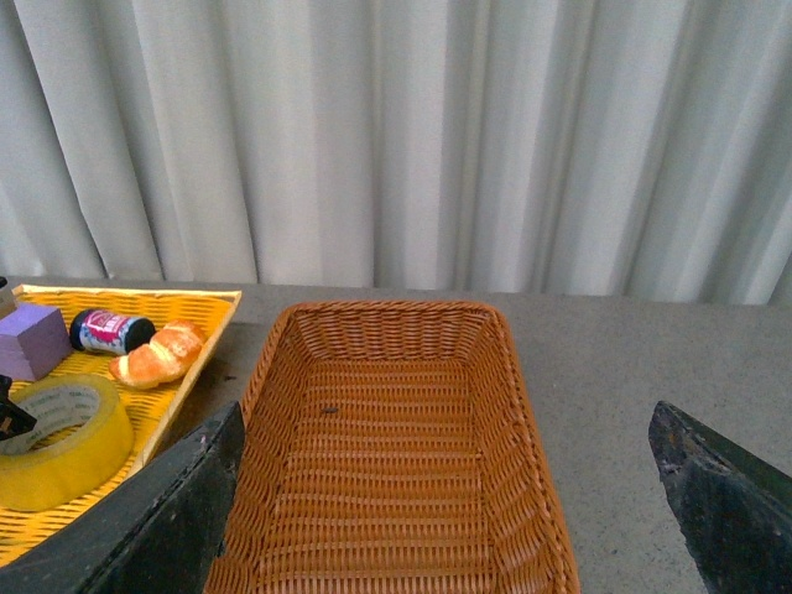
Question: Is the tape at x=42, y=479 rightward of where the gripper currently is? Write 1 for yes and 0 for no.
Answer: 0

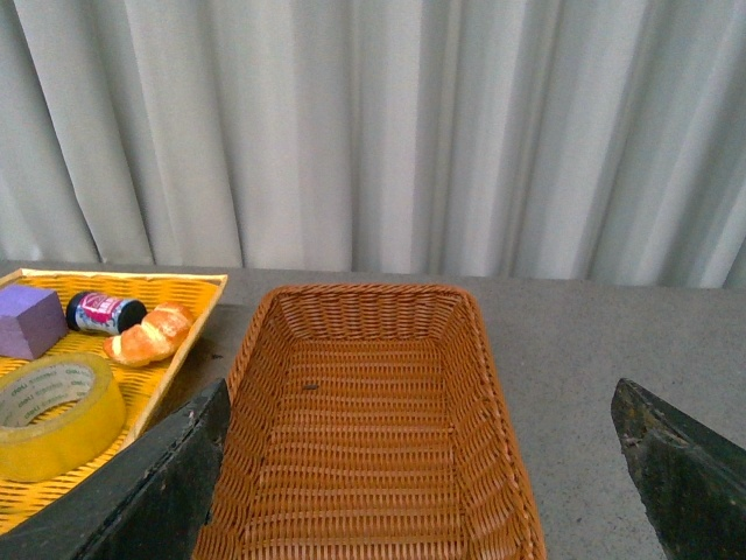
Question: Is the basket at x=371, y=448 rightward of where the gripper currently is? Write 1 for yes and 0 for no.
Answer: 0

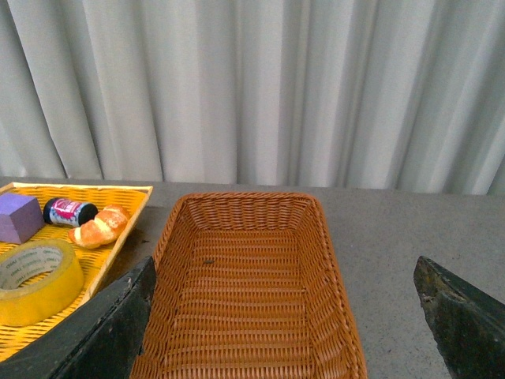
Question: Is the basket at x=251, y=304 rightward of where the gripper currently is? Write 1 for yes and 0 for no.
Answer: 0

